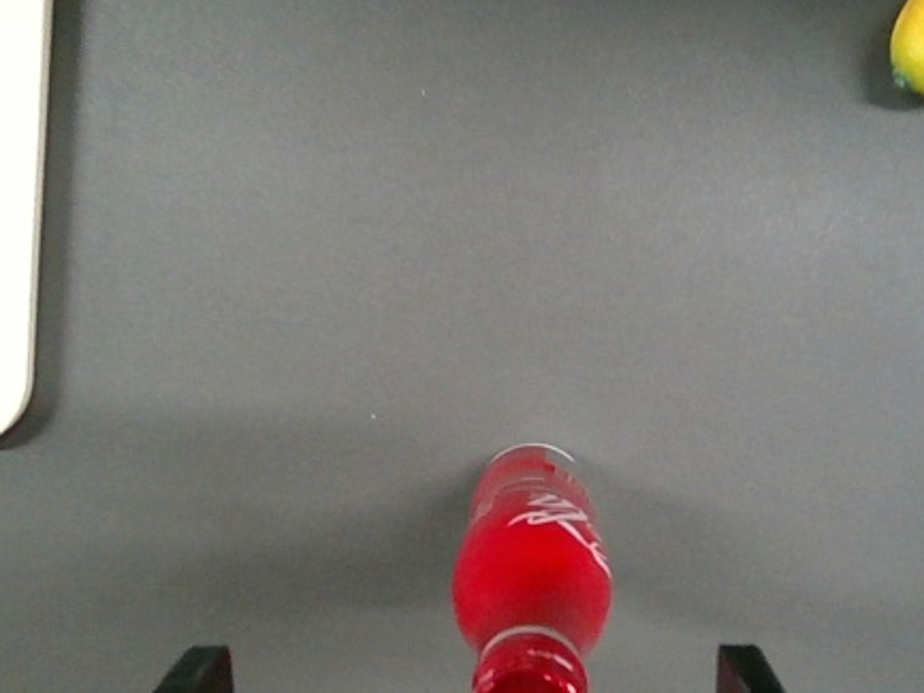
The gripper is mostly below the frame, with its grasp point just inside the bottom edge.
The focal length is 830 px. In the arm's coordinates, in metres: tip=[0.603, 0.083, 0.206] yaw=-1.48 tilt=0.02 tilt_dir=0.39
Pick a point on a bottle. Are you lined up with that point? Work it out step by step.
Bottle: pixel (534, 578)
Where the gripper would land: (488, 523)
Error right in the picture ≈ 0.013 m
Error up in the picture ≈ -0.008 m
Picture right, in the arm's axes = (cos(yaw), sin(yaw)) = (cos(-1.48), sin(-1.48)) = (0.091, -0.996)
Picture up, in the arm's axes = (-sin(yaw), cos(yaw)) = (0.996, 0.091)
Move = error right × picture right + error up × picture up = 0.013 × (0.091, -0.996) + (-0.008) × (0.996, 0.091) = (-0.007, -0.014) m
Target = tip + move = (0.603, 0.083) + (-0.007, -0.014) = (0.596, 0.069) m
Length of the move = √((-0.007)² + (-0.014)²) = 0.016 m
Lined up (within 0.02 m)? 0.016 < 0.02, so yes
